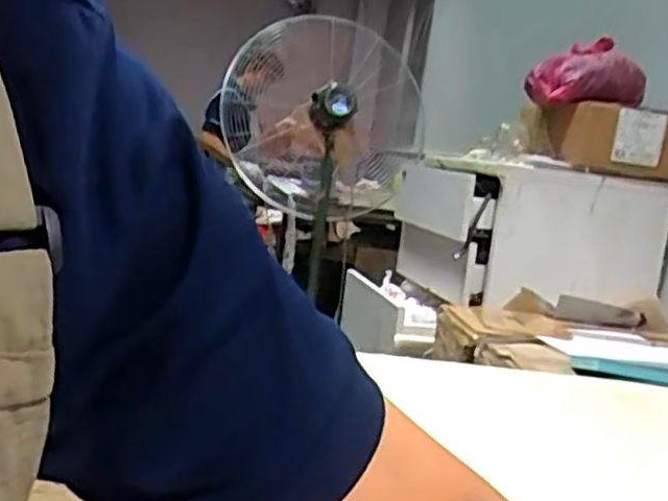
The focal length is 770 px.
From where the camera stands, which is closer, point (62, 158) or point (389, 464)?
point (62, 158)

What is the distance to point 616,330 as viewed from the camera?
122.1cm

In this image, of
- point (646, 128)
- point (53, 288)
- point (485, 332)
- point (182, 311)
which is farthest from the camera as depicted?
point (646, 128)

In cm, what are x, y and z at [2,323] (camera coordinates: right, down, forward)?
(-7.8, 1.7, 18.0)

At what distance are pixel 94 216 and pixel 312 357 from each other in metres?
0.09

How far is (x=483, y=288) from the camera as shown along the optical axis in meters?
1.53

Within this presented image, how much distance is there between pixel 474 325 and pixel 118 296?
0.93 m

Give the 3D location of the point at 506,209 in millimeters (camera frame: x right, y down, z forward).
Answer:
(349, -83, 1556)

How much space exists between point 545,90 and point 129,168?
58.76 inches

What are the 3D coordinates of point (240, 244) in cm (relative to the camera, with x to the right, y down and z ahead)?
(-2.9, -0.2, 23.9)

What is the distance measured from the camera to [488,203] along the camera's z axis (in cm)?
153.6

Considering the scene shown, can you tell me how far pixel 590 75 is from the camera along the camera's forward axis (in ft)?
5.26

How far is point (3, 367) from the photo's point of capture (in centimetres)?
18.3

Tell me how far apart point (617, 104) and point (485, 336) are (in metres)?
0.71

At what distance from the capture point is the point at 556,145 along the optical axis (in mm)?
1601

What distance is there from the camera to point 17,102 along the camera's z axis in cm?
19.0

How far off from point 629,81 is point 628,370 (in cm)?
89.0

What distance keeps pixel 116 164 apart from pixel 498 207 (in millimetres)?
1396

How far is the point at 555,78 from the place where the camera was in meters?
1.58

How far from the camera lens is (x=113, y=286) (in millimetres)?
202

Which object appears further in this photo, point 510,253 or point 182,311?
point 510,253

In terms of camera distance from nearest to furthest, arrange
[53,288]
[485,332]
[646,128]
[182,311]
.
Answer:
1. [53,288]
2. [182,311]
3. [485,332]
4. [646,128]

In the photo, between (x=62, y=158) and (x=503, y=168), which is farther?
(x=503, y=168)
